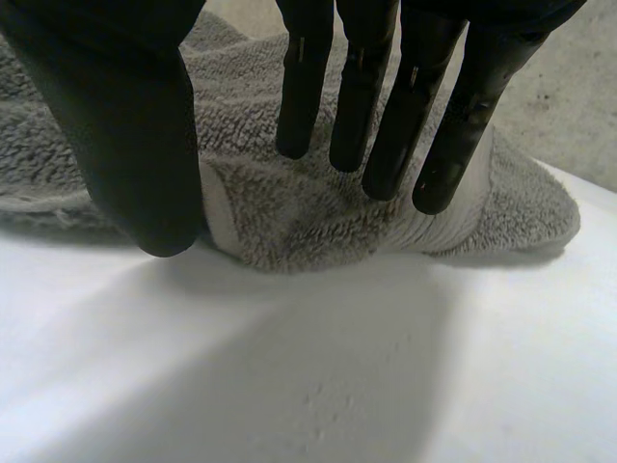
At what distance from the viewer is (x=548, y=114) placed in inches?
20.30

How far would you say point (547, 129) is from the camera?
0.521 meters

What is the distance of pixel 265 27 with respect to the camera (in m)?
0.751

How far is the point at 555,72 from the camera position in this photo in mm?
499

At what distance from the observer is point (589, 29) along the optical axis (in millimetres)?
468

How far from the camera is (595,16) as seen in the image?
18.21 inches

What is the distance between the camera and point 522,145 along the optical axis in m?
0.544

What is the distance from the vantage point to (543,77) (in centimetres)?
50.8

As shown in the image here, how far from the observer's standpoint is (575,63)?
0.485 m
